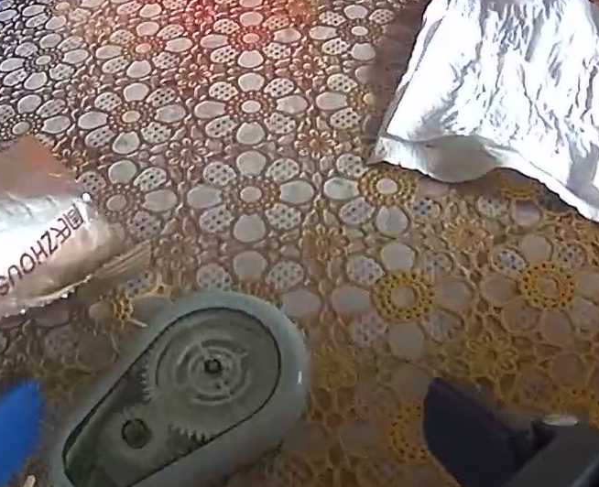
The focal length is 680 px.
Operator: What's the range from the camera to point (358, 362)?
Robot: Somewhere near 20.3 centimeters.
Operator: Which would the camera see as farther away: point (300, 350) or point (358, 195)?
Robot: The more distant is point (358, 195).
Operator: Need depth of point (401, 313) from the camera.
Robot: The camera is 21.3 centimeters from point (401, 313).
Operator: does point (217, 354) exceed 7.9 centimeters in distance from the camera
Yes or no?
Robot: yes
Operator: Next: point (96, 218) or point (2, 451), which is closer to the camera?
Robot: That's point (2, 451).
